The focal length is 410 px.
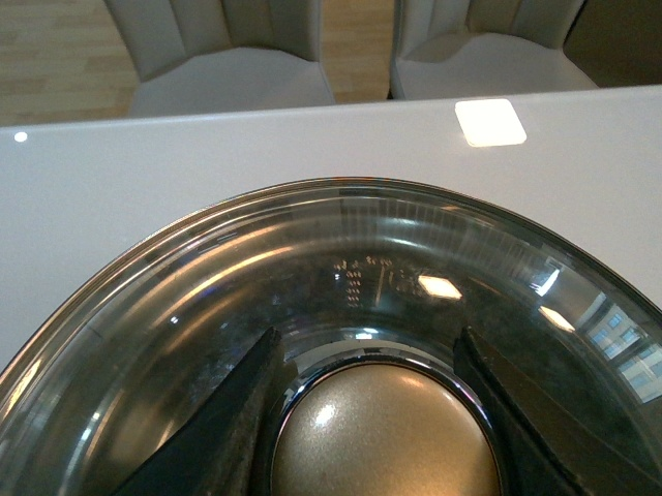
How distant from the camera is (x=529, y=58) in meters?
1.025

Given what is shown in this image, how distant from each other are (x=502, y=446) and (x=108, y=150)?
453 millimetres

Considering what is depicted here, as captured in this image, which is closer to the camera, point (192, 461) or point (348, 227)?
point (192, 461)

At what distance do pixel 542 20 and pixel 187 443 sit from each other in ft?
4.174

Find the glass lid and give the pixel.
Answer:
(185, 310)

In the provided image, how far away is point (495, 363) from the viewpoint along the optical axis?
0.083 metres

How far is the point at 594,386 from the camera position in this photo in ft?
0.515

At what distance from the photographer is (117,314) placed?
0.160 meters

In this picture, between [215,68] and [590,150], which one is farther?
[215,68]

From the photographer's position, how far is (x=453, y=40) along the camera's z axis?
106.0cm

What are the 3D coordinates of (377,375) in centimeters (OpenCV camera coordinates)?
(0.9, 2.3, 7.9)

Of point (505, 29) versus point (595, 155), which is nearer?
point (595, 155)

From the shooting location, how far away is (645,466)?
0.131 metres

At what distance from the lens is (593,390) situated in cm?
15.7

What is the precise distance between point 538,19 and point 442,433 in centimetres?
124.6

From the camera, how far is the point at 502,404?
7.5cm

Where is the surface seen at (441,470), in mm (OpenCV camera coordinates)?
(19, 37, 70)

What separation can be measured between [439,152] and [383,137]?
5.8 centimetres
